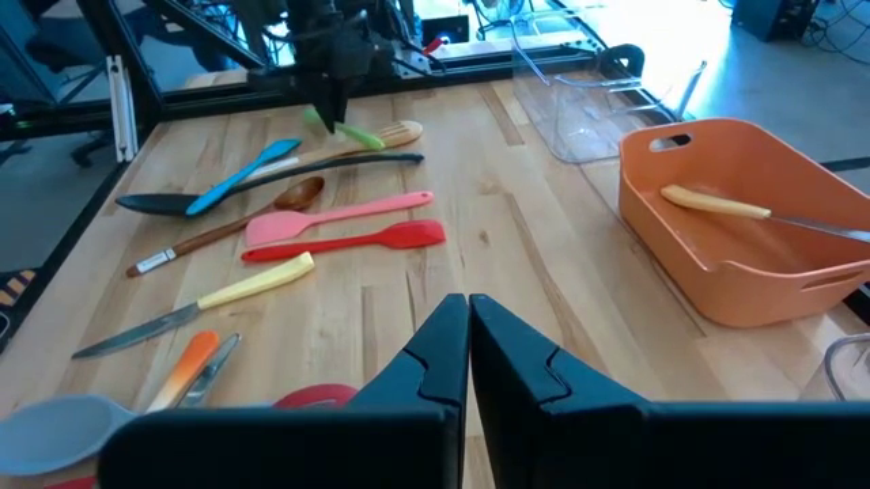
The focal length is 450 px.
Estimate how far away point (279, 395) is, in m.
0.341
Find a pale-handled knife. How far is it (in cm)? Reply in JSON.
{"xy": [297, 266], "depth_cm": 42.6}
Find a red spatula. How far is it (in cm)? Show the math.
Pixel: (415, 232)
Edges: (242, 255), (441, 230)
Size in the image = √((441 − 242)² + (255 − 230)²) = 201 px
Actual size ≈ 20.6 cm
Depth = focal length × actual size ÷ size in the image = 450 × 20.6 ÷ 201 = 46.1 cm
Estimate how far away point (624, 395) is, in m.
0.061
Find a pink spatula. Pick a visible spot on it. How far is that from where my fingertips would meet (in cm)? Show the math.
Where the fingertips would meet: at (475, 318), depth ≈ 10.9 cm
Pink spatula: at (276, 226), depth ≈ 48.0 cm
Ahead = object depth − fingertip depth = 48.0 − 10.9 = 37.1 cm
Right of the fingertips ≈ -18.0 cm
Down from the fingertips ≈ -3.6 cm
Total distance = √(ahead² + right² + down²) = √(37.1² + (-18.0)² + (-3.6)²) = 41.4 cm
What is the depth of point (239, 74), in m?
0.793
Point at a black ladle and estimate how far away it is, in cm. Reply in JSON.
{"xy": [158, 204], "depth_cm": 49.1}
